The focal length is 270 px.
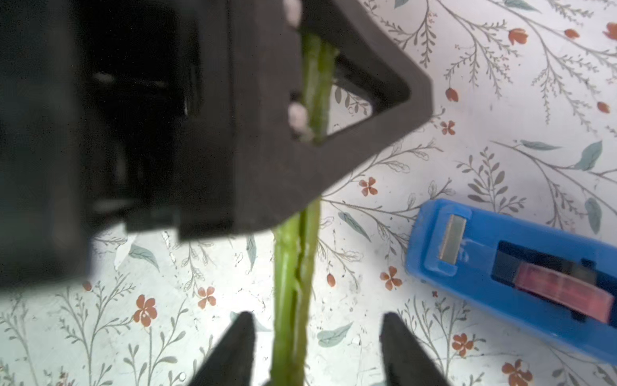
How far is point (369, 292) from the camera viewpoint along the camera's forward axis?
0.623ft

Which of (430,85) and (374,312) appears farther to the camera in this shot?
(374,312)

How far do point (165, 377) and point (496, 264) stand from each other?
0.23 m

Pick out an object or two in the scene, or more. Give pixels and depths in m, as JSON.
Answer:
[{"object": "cutter", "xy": [451, 238], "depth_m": 0.150}, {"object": "reddish roll", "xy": [558, 290], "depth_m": 0.130}]

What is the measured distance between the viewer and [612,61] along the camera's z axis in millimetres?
195

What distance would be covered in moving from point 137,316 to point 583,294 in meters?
0.27

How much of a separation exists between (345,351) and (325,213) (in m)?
0.09

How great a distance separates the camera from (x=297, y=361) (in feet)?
0.29

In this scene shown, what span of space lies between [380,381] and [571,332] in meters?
0.11

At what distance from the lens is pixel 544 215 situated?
0.18m

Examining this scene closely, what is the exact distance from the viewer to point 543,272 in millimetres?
136

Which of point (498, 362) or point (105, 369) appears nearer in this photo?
point (498, 362)

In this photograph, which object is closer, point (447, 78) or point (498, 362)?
point (498, 362)

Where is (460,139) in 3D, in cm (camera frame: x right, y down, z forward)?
(11.7, -3.8, 19.9)

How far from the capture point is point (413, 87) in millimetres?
84

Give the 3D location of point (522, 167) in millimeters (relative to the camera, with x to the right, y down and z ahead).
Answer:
(159, -18, 191)

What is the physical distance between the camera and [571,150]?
0.619 feet

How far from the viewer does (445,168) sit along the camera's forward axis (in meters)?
0.20
